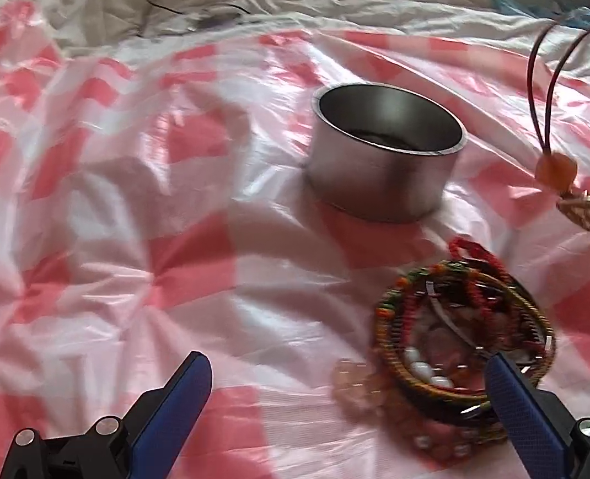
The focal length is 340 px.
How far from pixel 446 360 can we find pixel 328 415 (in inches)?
2.32

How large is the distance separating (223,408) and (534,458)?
11.2cm

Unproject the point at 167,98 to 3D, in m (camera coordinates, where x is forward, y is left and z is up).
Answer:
(0.269, 0.116, 0.124)

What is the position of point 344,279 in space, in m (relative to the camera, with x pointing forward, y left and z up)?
(0.171, -0.025, -0.020)

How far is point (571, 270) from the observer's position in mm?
152

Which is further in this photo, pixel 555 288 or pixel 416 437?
pixel 555 288

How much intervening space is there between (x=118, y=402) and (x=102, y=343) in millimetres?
39

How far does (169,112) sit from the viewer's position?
0.254 metres

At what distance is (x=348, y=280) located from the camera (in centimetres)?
17.1

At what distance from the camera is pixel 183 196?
0.689 ft

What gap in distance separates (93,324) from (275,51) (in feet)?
1.140

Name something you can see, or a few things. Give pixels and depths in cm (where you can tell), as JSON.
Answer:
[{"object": "red-and-white checked plastic sheet", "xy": [128, 210], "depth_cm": 20.0}, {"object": "round metal tin", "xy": [386, 151], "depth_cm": 16.5}, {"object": "red cord necklace", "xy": [556, 172]}]

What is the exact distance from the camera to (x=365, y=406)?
0.417 feet

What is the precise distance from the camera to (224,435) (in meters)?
0.114

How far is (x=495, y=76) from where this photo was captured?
37.6 centimetres

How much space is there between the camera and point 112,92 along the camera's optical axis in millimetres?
299

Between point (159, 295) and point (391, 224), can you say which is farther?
point (391, 224)

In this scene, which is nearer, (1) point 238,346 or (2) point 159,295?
(1) point 238,346
